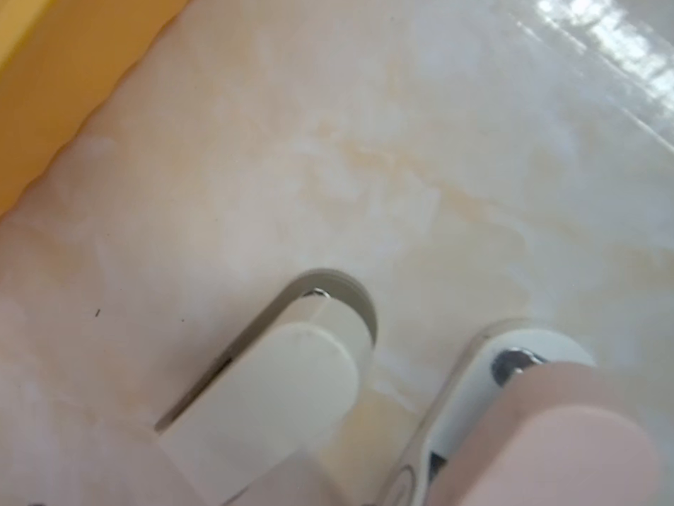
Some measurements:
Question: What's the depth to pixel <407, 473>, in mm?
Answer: 131 millimeters

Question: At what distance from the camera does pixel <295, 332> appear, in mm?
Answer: 98 millimeters

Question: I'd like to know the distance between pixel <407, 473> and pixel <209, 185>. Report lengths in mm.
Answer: 89 millimeters

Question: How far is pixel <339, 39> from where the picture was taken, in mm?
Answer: 127 millimeters

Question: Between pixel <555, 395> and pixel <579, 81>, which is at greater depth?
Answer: Pixel <579, 81>

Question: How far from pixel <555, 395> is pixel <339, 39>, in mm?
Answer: 88 millimeters

